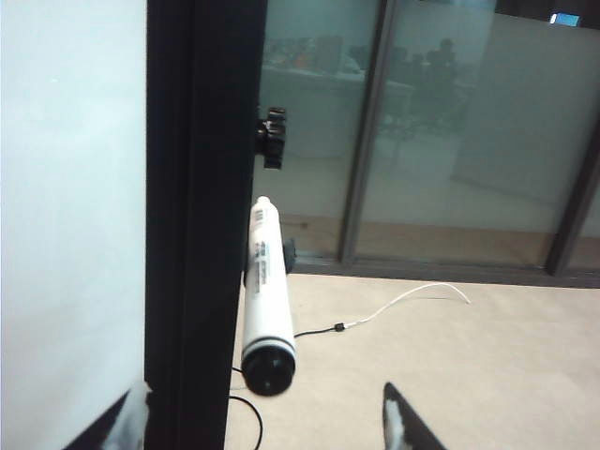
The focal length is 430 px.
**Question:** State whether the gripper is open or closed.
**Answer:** Open.

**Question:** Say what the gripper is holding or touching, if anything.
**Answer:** The gripper does not appear to be holding or touching anything.

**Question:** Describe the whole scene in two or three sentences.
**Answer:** A white marker with a black end sits beside a dark vertical frame at the edge of a white panel. Behind it is a pale floor with black and white cables, and a dark-framed glass partition shows a dim room or reflections. Parts of a gripper are visible along the bottom edge.

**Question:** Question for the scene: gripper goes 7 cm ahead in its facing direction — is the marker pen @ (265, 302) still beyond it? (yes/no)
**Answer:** No.

